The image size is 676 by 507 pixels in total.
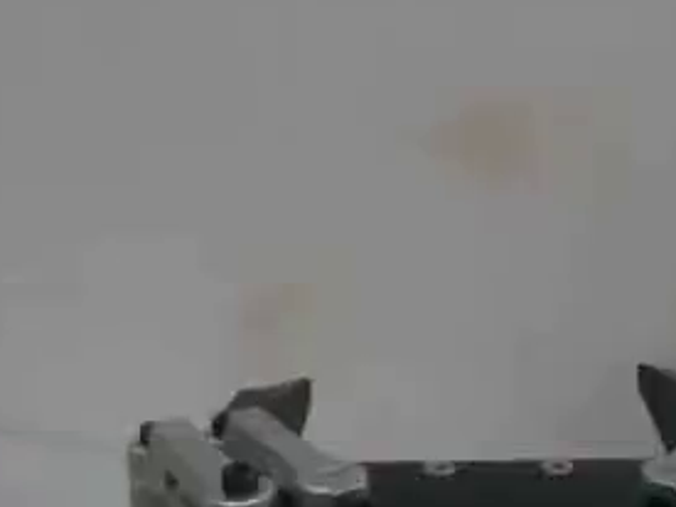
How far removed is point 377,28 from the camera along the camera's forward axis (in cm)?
64.0

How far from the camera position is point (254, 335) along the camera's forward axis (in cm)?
69.4

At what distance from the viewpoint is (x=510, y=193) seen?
2.151 feet

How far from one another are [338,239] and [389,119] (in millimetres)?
107

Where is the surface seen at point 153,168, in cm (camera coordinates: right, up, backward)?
(-14.5, 6.9, -67.3)

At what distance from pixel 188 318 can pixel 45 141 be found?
0.18 meters

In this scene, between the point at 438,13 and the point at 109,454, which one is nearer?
the point at 438,13

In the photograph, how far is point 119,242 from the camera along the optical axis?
0.69 m

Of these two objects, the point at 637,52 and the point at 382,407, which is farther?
the point at 382,407

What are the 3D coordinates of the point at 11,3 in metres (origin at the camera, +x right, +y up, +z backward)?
(-0.252, 0.195, -0.658)

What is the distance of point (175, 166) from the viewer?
67.2 cm

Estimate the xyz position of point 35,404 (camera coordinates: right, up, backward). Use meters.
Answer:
(-0.247, -0.123, -0.718)

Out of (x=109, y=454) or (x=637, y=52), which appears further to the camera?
(x=109, y=454)

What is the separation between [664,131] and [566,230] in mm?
114

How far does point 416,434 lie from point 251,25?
362 millimetres

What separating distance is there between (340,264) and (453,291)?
9.6cm

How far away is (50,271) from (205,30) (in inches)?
9.13

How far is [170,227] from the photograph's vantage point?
68.1 cm

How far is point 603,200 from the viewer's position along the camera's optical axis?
2.136 ft

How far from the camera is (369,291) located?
679 millimetres

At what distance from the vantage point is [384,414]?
2.289 ft
